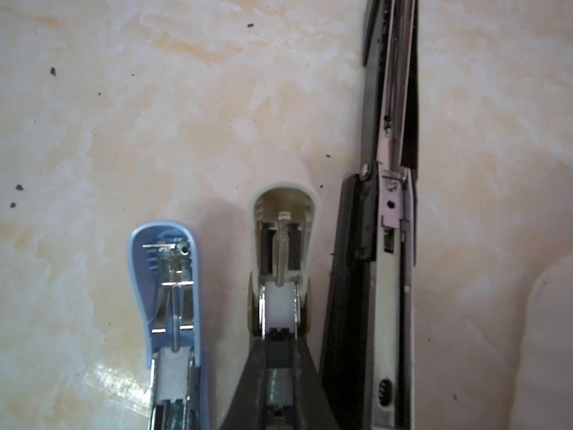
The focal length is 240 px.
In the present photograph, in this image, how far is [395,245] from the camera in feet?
0.35

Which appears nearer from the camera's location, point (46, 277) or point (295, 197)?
point (295, 197)

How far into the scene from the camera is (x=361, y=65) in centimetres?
16.5

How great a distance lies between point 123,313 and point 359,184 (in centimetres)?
13.7

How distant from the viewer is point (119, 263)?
0.12 meters

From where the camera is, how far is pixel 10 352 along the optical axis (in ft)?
0.36

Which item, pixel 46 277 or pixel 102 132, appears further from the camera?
pixel 102 132

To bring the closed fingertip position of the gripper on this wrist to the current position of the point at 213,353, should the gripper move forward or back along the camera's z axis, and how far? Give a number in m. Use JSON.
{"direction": "forward", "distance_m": 0.022}

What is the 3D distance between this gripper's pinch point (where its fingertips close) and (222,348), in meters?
0.04

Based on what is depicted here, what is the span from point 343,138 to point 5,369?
0.680ft

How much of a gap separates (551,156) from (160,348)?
242mm

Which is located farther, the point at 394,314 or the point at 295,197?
the point at 394,314

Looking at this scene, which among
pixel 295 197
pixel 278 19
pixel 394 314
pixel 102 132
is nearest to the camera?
pixel 295 197

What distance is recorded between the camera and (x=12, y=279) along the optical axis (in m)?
0.12

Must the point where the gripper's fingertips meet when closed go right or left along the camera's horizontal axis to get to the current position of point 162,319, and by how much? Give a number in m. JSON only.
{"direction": "left", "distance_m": 0.048}

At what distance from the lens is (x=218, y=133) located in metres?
0.15

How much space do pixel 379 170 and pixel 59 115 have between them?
0.19 m

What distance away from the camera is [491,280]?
0.14m

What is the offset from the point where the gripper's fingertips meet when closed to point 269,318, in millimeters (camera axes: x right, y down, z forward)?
(-2, -9, 9)

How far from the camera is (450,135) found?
0.16 meters

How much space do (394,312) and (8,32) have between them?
0.28m

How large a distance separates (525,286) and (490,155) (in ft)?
0.24

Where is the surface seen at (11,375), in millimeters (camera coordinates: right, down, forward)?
(-131, 71, 108)

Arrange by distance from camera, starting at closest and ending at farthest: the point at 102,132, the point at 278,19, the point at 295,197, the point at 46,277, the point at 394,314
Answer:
the point at 295,197 < the point at 394,314 < the point at 46,277 < the point at 102,132 < the point at 278,19

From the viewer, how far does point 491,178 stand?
0.15 meters

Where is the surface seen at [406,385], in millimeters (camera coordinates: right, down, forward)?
(44, 59, 90)

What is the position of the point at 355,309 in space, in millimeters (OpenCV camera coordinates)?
(31, 41, 113)
